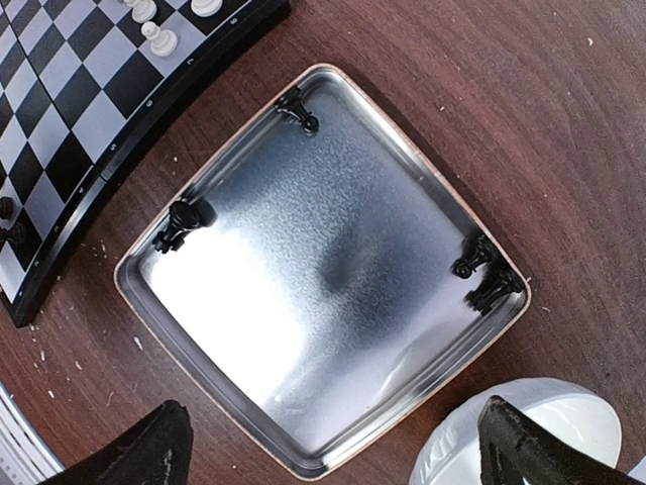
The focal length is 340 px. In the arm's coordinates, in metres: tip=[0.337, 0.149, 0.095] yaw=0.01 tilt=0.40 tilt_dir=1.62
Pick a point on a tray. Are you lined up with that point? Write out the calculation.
Tray: pixel (319, 305)
Spot straight below the gripper: (336, 340)
Gap right in the image: about -0.009 m
Gap up in the image: about 0.020 m
Image right, in the arm's axes = (cos(yaw), sin(yaw)) = (cos(0.01), sin(0.01)) = (1.000, 0.010)
Image up, in the arm's axes = (-sin(yaw), cos(yaw)) = (-0.010, 1.000)
Move = gap right * image right + gap up * image up = -0.009 * (1.000, 0.010) + 0.020 * (-0.010, 1.000) = (-0.009, 0.020) m
New position = tip + move = (0.337, 0.149) + (-0.009, 0.020) = (0.328, 0.169) m
Distance to move = sqrt((-0.009)^2 + 0.020^2) = 0.022 m
Lined up (within 0.02 m)? 0.022 >= 0.02, so no
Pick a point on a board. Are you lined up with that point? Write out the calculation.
Board: pixel (86, 91)
Spot straight below the gripper: (336, 340)
Gap right in the image: about -0.147 m
Gap up in the image: about 0.147 m
Image right, in the arm's axes = (cos(yaw), sin(yaw)) = (cos(0.01), sin(0.01)) = (1.000, 0.010)
Image up, in the arm's axes = (-sin(yaw), cos(yaw)) = (-0.010, 1.000)
Move = gap right * image right + gap up * image up = -0.147 * (1.000, 0.010) + 0.147 * (-0.010, 1.000) = (-0.148, 0.146) m
New position = tip + move = (0.337, 0.149) + (-0.148, 0.146) = (0.189, 0.295) m
Distance to move = sqrt((-0.148)^2 + 0.146^2) = 0.208 m
Lined up (within 0.02 m)? 0.208 >= 0.02, so no
